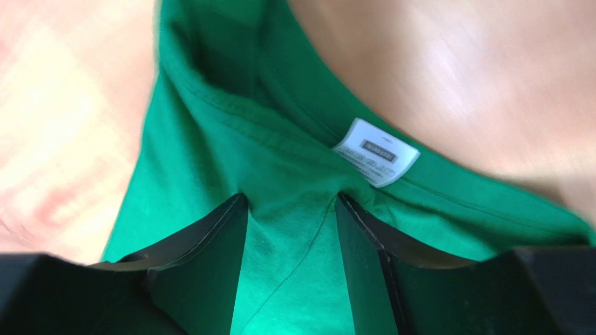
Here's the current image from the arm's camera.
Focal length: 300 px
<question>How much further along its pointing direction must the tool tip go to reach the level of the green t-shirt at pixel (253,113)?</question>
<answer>The green t-shirt at pixel (253,113): 0.7 inches.</answer>
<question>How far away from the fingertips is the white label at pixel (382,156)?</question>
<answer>Something like 1.9 inches.</answer>
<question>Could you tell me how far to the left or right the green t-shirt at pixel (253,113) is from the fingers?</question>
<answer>0.7 inches left to line up with the green t-shirt at pixel (253,113).</answer>
